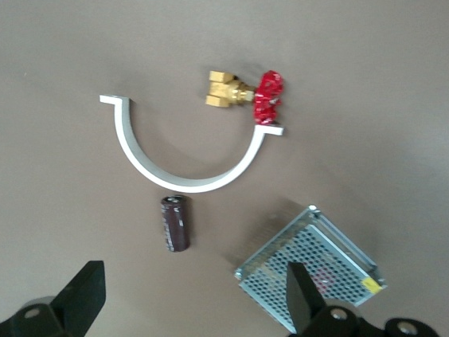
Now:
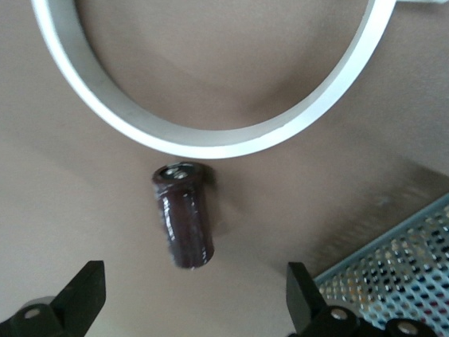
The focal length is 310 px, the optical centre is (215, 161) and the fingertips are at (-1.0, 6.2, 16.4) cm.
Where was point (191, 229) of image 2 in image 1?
[178, 228]
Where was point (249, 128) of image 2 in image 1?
[209, 179]
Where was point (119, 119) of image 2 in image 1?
[147, 171]
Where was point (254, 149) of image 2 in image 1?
[210, 188]
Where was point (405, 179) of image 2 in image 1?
[282, 206]
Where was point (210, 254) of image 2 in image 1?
[188, 245]
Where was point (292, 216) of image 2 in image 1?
[231, 224]
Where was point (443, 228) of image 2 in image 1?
[301, 232]
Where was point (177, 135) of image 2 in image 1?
[174, 180]
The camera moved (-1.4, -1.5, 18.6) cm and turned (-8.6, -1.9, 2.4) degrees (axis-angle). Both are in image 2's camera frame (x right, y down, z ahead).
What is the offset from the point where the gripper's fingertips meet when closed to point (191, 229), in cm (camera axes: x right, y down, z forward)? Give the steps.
Match in image 1: (178, 228)
Lens distortion: small
Without the rotation = (178, 228) rotated by (8.6, 1.9, -2.4) degrees = (191, 182)
Shift in y = 182 - 229 = -47 px
Pixels from centre = 182 - 161 = 21 px
Depth = (focal length × move down - pixels from centre × move ahead) / shift = (310 × (-1.5) - 21 × 18.6) / (-47) = (-465 - 390.6) / (-47) = -855.6 / (-47) = 18.2 cm
Right of the camera = (x - centre x) × depth / focal length = (191 - 215) × 18.2 / 310 = -1.4 cm
Down from the camera = (y - centre y) × depth / focal length = (229 - 161) × 18.2 / 310 = 4.0 cm
From the fingertips = (right, down, depth) - fingertips = (-1.4, 4.0, 18.2) - (-1.0, 6.2, 16.4) = (-0.4, -2.2, 1.8) cm
Between the fingers? no
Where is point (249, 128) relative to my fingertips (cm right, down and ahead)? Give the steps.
Match in image 1: (209, 179)
Lens distortion: small
Without the rotation = (209, 179) rotated by (8.6, 1.9, -2.4) degrees = (219, 132)
Shift in x = 219 - 249 = -30 px
Pixels from centre = 219 - 215 = 4 px
Depth = (focal length × move right - pixels from centre × move ahead) / shift = (310 × (-1.4) - 4 × 18.6) / (-30) = (-434 - 74.4) / (-30) = -508.4 / (-30) = 16.9 cm
Right of the camera = (x - centre x) × depth / focal length = (249 - 215) × 16.9 / 310 = 1.9 cm
Down from the camera = (y - centre y) × depth / focal length = (128 - 161) × 16.9 / 310 = -1.8 cm
From the fingertips = (right, down, depth) - fingertips = (1.9, -1.8, 16.9) - (-1.0, 6.2, 16.4) = (2.9, -8.0, 0.5) cm
Between the fingers? no
